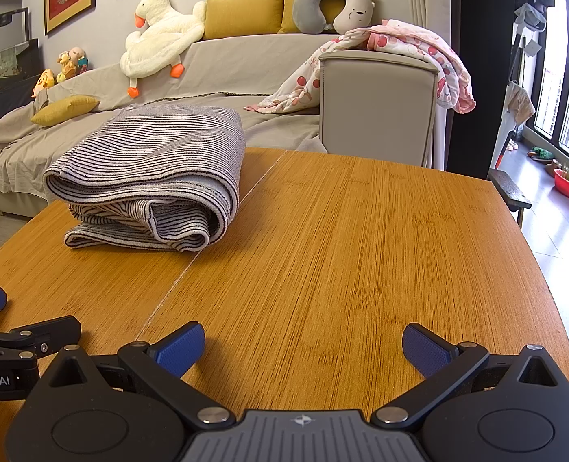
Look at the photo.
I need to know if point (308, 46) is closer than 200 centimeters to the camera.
yes
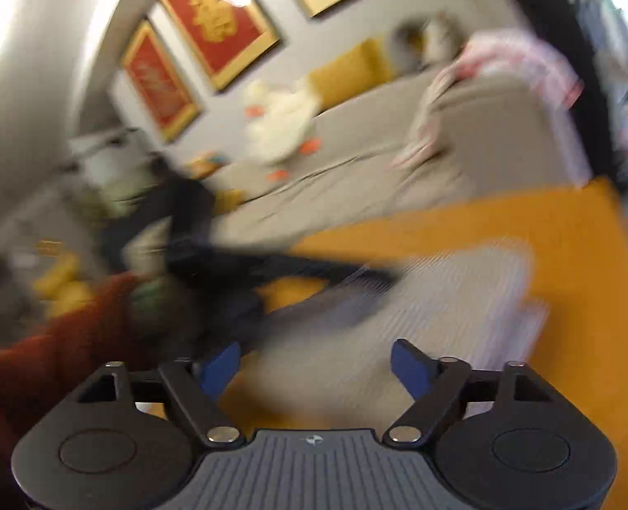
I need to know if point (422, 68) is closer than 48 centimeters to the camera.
no
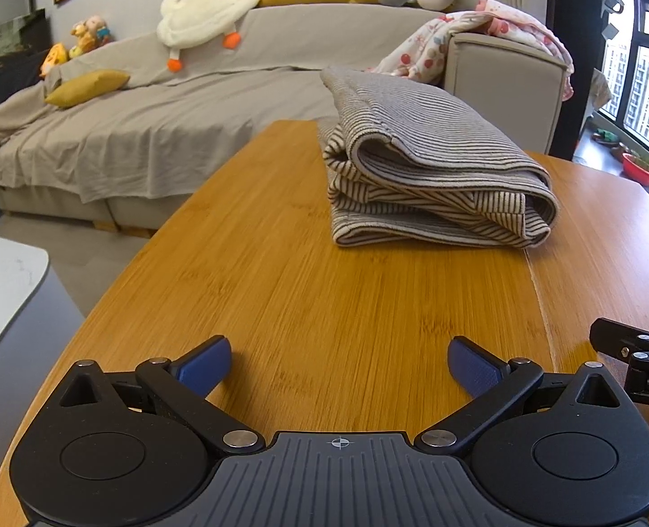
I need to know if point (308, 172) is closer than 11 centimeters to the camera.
no
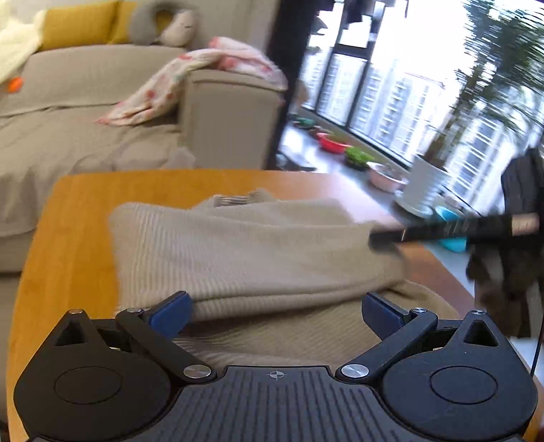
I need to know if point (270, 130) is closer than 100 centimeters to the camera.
yes
